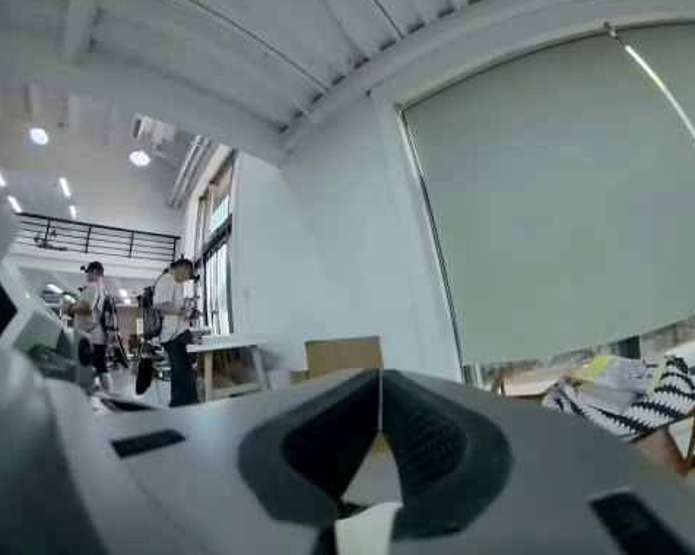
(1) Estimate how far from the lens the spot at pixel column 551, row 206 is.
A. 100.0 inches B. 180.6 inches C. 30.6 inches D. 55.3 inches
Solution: C
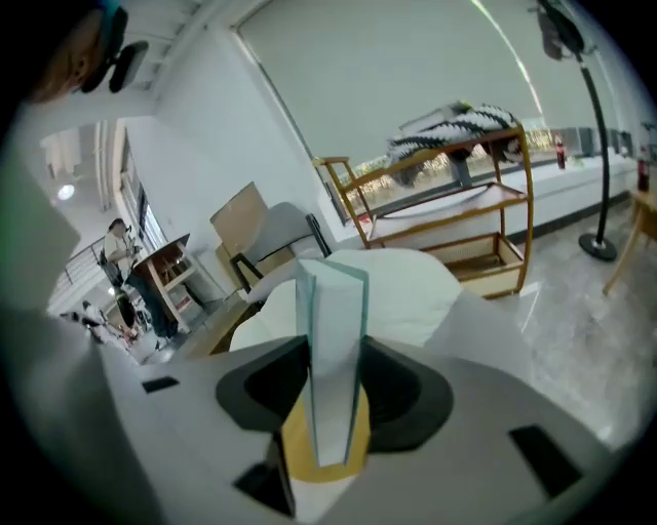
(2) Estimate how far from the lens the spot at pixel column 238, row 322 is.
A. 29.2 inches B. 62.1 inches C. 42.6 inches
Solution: C
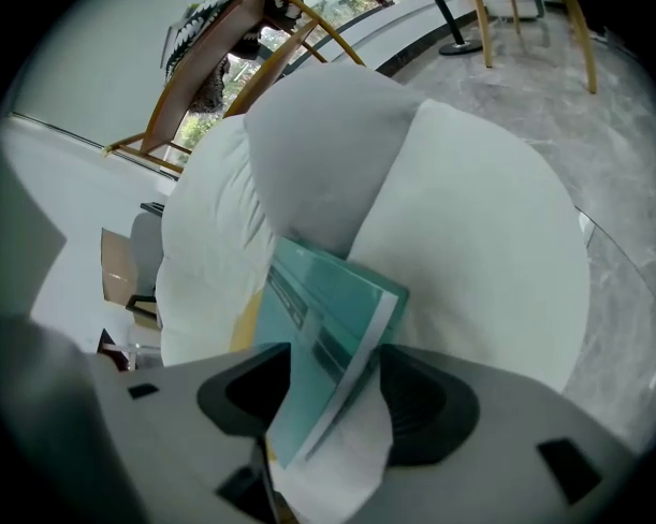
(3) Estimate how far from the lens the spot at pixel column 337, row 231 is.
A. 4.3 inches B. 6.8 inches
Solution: B
